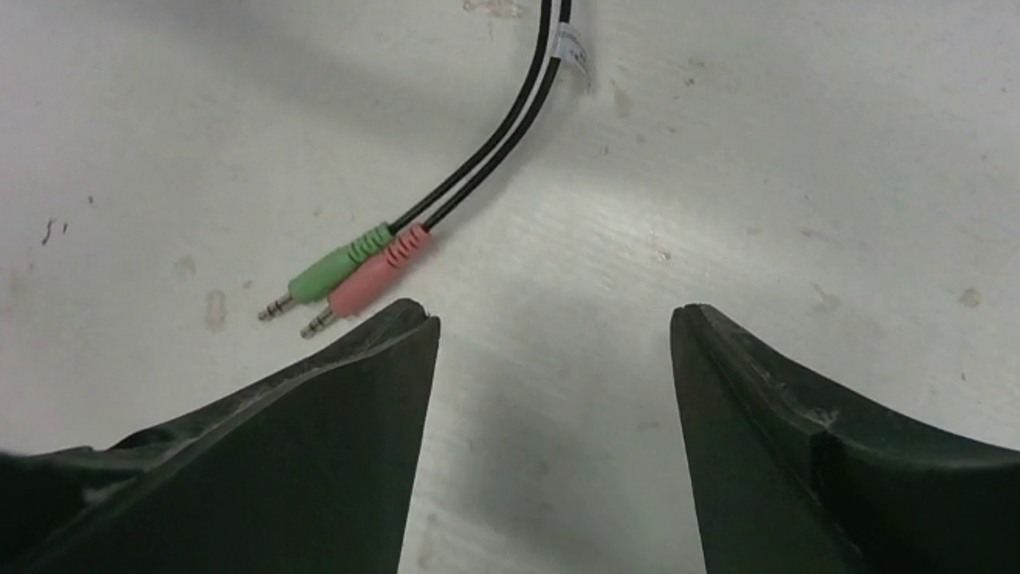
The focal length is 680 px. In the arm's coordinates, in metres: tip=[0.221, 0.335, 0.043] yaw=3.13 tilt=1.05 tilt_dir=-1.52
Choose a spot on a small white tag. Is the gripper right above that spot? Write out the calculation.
Small white tag: pixel (566, 47)
Where the gripper would land: (568, 323)
Error right in the image ~ 0.000 m
Error up in the image ~ 0.080 m
Image right, in the arm's axes = (cos(yaw), sin(yaw)) = (cos(3.13), sin(3.13)) = (-1.000, 0.012)
Image up, in the arm's axes = (-sin(yaw), cos(yaw)) = (-0.012, -1.000)
Move = error right * image right + error up * image up = 0.000 * (-1.000, 0.012) + 0.080 * (-0.012, -1.000) = (-0.001, -0.080) m
Goal = tip + move = (0.221, 0.335) + (-0.001, -0.080) = (0.220, 0.255) m
Distance to move = sqrt((-0.001)**2 + (-0.080)**2) = 0.080 m
Lined up (within 0.02 m)? 0.080 >= 0.02, so no
